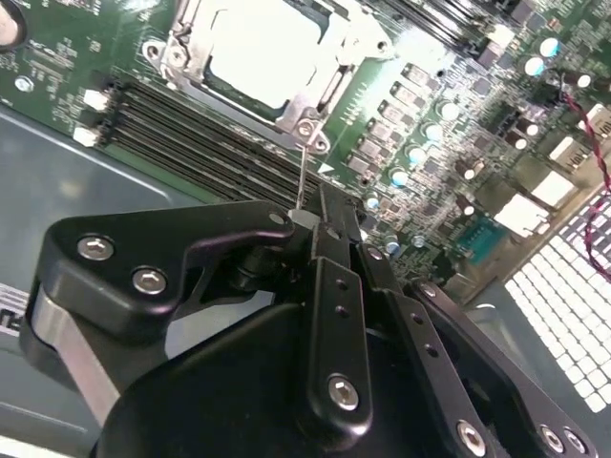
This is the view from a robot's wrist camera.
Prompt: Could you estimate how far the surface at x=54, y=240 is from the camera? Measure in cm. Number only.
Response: 6.7

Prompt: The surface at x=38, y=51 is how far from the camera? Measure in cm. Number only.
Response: 18.3

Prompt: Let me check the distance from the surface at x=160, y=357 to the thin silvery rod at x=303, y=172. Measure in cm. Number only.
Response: 15.1

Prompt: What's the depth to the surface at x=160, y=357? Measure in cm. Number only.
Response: 6.8

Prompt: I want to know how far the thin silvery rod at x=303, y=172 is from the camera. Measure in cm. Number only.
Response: 20.8

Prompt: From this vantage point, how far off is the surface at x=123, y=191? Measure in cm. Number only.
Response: 20.6

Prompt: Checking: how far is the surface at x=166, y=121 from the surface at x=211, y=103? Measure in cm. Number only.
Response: 2.6

